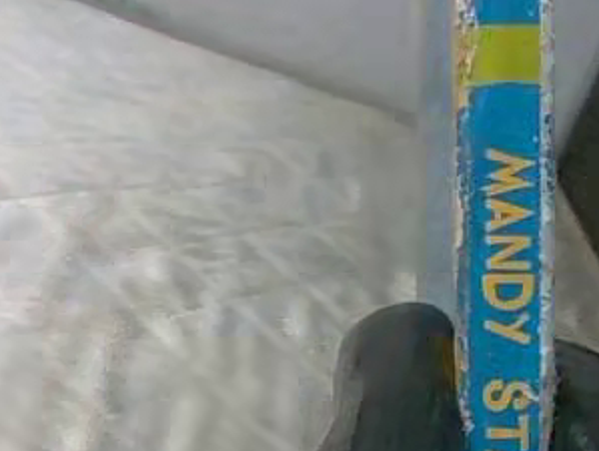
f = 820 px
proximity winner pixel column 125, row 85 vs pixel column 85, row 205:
Pixel column 85, row 205.
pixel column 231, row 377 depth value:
0.696 m.
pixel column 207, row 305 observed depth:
0.773 m.
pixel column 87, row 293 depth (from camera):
0.733 m.
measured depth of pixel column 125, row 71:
1.181 m.
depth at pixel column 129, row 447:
0.597 m.
